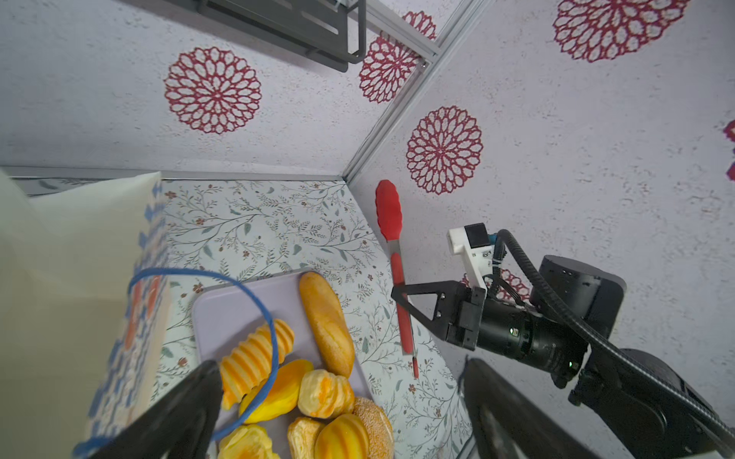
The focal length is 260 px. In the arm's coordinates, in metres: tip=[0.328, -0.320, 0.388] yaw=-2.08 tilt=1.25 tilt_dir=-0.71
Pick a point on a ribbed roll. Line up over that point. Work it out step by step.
Ribbed roll: at (255, 358)
Spot straight below the gripper: (195, 447)
Gap right in the image: about 0.042 m
Gap up in the image: about 0.097 m
Image right, in the arm's axes = (cos(yaw), sin(yaw)) = (cos(-2.08), sin(-2.08)) = (-0.487, -0.873)
Image up, in the arm's axes = (-sin(yaw), cos(yaw)) = (0.873, -0.487)
Move = gap right * image right + gap up * image up = 0.042 * (-0.487, -0.873) + 0.097 * (0.873, -0.487) = (0.064, -0.084) m
Goal = tip + move = (0.328, -0.320) + (0.064, -0.084) = (0.392, -0.404) m
Distance to move = sqrt(0.064^2 + (-0.084)^2) = 0.106 m
Lined up to begin with (within 0.02 m)? 0.106 >= 0.02, so no
